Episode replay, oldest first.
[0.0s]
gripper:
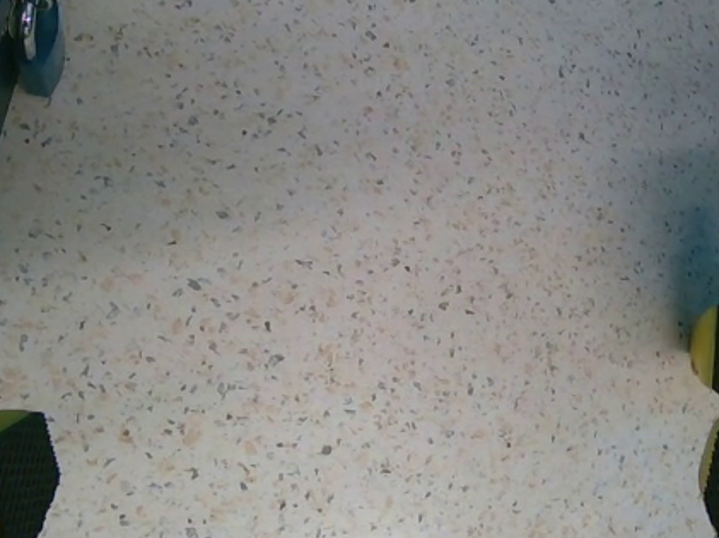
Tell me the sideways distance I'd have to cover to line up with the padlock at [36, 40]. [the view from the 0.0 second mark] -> It's 0.099 m left.
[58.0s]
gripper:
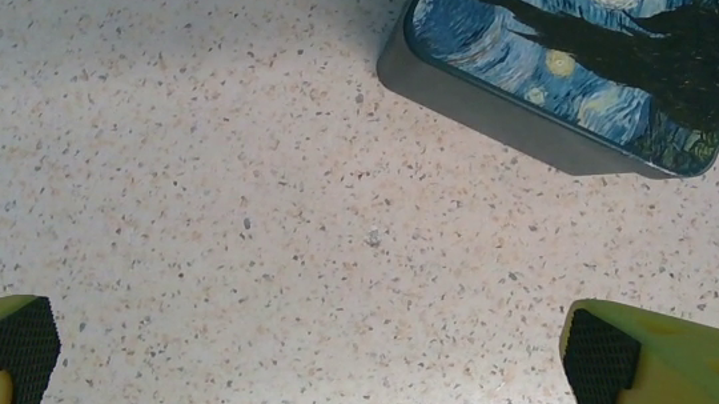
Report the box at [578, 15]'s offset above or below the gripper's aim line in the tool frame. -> I'd say 0.024 m up.
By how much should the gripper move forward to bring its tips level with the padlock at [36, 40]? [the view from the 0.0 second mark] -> 0.124 m more.
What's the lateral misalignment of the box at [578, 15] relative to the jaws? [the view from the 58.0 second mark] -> It's 0.104 m right.
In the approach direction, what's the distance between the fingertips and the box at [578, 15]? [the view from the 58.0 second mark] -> Estimated 0.131 m.
